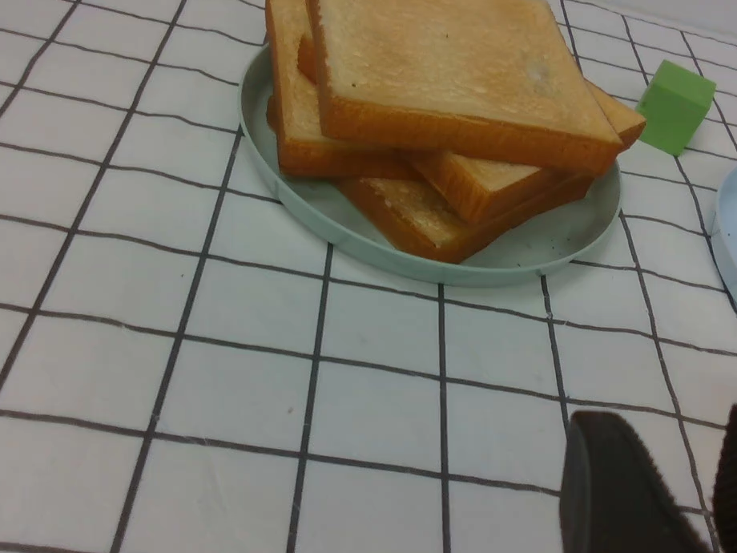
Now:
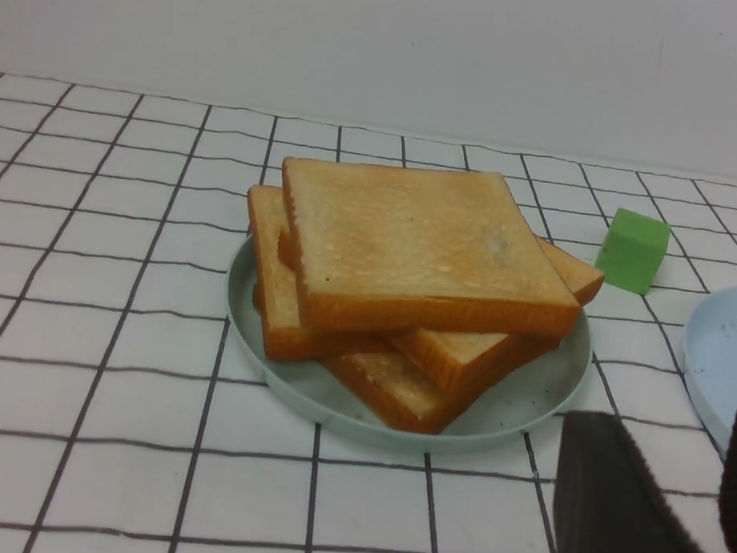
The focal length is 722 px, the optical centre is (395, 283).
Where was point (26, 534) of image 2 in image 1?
[22, 316]
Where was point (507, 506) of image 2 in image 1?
[518, 342]
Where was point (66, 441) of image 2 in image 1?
[66, 231]
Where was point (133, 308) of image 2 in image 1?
[139, 109]
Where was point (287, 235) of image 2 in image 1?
[309, 41]
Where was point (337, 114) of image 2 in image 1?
out of view
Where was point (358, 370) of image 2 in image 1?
[376, 195]
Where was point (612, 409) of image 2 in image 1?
[633, 262]
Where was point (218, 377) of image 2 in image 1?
[228, 188]
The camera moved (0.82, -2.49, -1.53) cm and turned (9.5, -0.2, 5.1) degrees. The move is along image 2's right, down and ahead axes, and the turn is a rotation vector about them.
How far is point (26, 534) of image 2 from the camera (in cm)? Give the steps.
Match in image 1: (22, 316)
Lens distortion: small
With the camera's turn undone = (22, 316) rotated by (-9.5, 0.2, -5.1) degrees = (26, 472)
Disparity in y = 472 − 534 = -62 px
Pixels from centre = 472 − 283 = 189 px
Depth = (focal length × move down − pixels from centre × move ahead) / disparity = (722 × (-2.49) − 189 × (-1.53)) / (-62) = (-1797.78 − (-289.17)) / (-62) = -1508.61 / (-62) = 24.3 cm
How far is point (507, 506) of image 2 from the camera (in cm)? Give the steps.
Match in image 1: (518, 342)
Lens distortion: small
With the camera's turn undone = (518, 342) rotated by (-9.5, 0.2, -5.1) degrees = (534, 453)
Disparity in y = 453 − 506 = -53 px
Pixels from centre = 453 − 283 = 170 px
Depth = (focal length × move down − pixels from centre × move ahead) / disparity = (722 × (-2.49) − 170 × (-1.53)) / (-53) = (-1797.78 − (-260.1)) / (-53) = -1537.68 / (-53) = 29.0 cm
